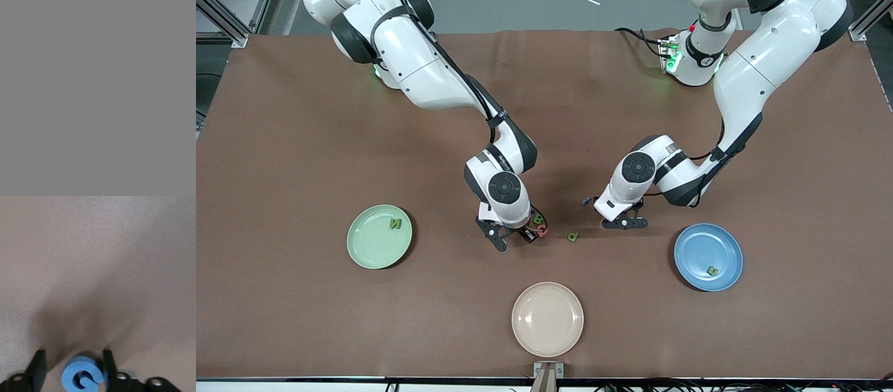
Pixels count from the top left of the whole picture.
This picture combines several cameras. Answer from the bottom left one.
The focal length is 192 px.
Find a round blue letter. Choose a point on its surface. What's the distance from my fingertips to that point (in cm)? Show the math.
Where the fingertips would meet: pixel (73, 359), depth ≈ 16.4 cm
Round blue letter: pixel (82, 377), depth ≈ 15.0 cm
Ahead = object depth − fingertip depth = 15.0 − 16.4 = -1.4 cm
Right of the fingertips ≈ 0.8 cm
Down from the fingertips ≈ 0.9 cm
Straight-line distance = √(ahead² + right² + down²) = √((-1.4)² + 0.8² + 0.9²) = 1.8 cm
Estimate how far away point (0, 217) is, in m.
0.141
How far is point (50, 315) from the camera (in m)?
0.150
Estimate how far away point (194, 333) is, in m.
0.150
